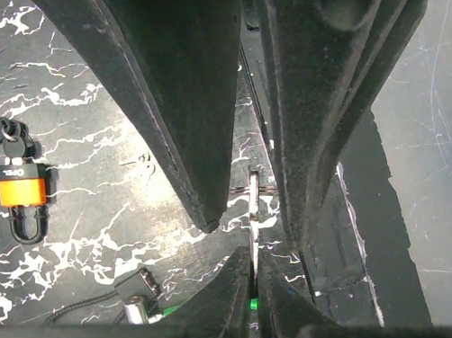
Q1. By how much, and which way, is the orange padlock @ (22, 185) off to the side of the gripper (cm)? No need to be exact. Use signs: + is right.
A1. -23

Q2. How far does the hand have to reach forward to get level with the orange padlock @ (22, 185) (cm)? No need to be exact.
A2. 19

